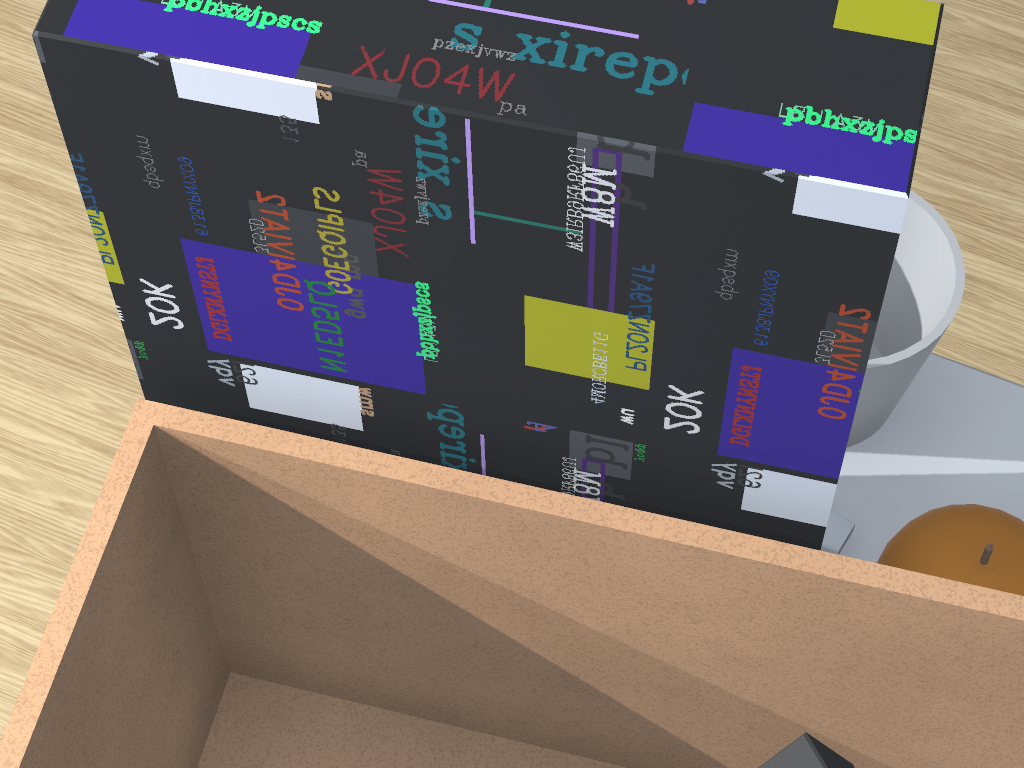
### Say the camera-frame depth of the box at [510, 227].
Roughly 49.0 cm.

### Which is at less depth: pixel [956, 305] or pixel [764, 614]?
Pixel [764, 614] is nearer.

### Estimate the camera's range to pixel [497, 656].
The camera is 65.2 cm from pixel [497, 656].

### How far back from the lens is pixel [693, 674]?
Roughly 62.7 cm from the viewpoint.

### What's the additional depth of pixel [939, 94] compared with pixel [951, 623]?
Approximately 129.3 cm.

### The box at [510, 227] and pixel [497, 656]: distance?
Estimated: 20.1 cm.

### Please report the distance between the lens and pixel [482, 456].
58.7 cm or so.

